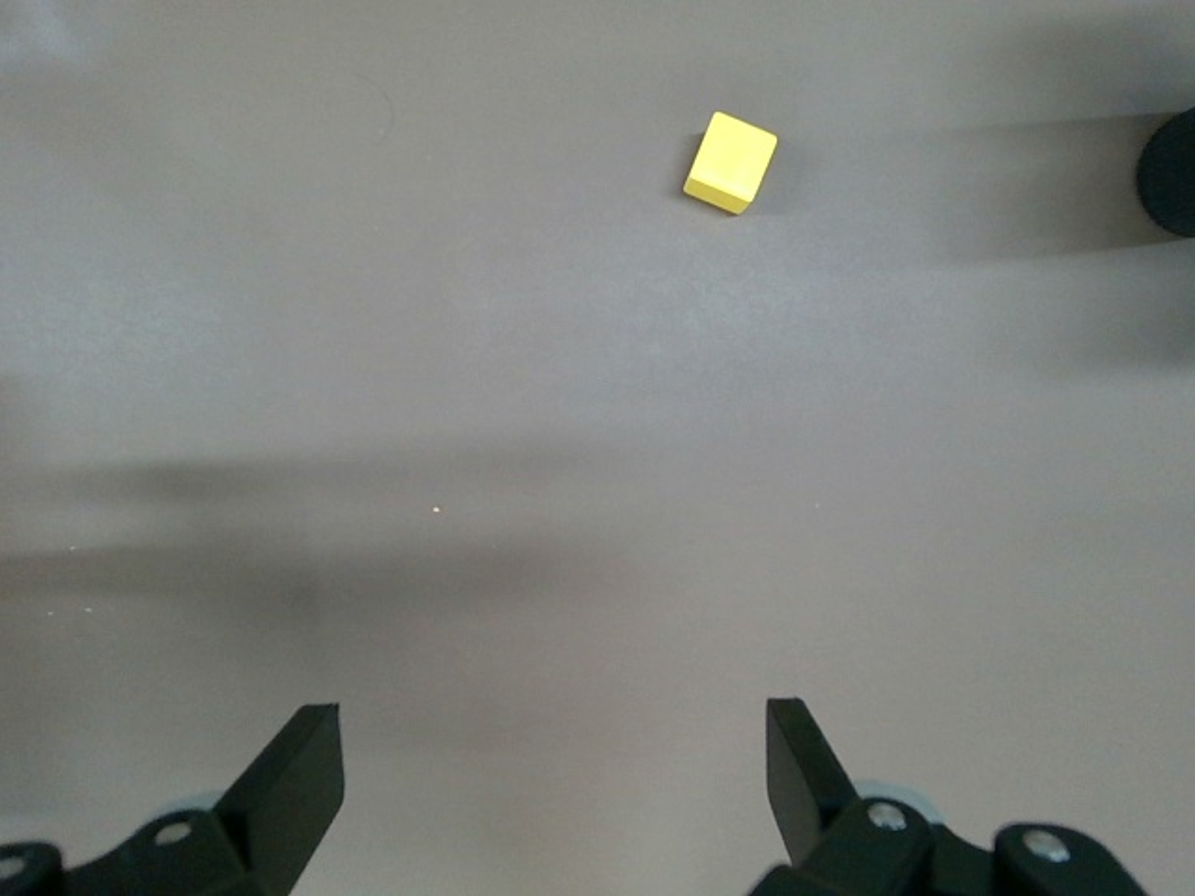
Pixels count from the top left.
Tell me how wide the yellow block at 736,150 is. Tell me briefly. -> About 2.0 inches, judging by the image.
Along the viewing direction, how far away is the yellow block at 736,150? Tell me briefly. -> Roughly 20.3 inches from the viewpoint.
